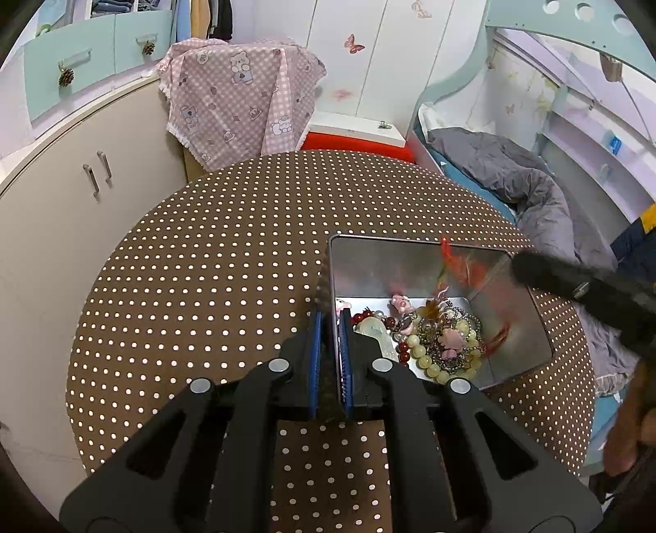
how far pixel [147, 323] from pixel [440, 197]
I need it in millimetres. 361 millimeters.
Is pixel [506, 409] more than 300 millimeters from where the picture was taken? Nope.
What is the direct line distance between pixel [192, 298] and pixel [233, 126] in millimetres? 878 millimeters.
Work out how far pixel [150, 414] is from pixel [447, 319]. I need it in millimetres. 225 millimeters.
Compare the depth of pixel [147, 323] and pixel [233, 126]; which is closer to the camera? Pixel [147, 323].
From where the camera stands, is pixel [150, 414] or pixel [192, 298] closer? Pixel [150, 414].
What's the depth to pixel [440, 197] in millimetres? 324 millimeters.
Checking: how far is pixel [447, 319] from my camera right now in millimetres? 181 millimeters.
